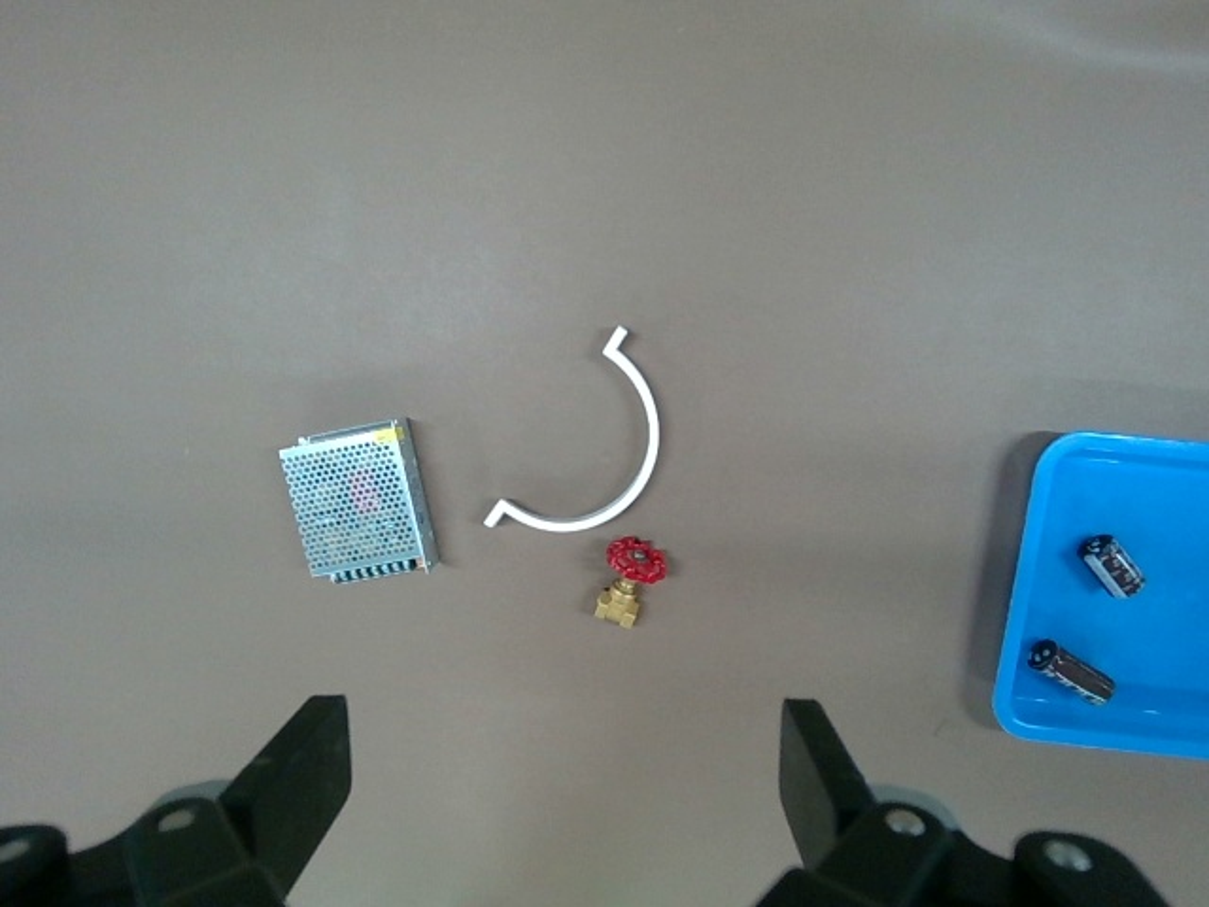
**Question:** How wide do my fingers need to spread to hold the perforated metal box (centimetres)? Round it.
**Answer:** 11

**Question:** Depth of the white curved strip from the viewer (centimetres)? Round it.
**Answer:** 61

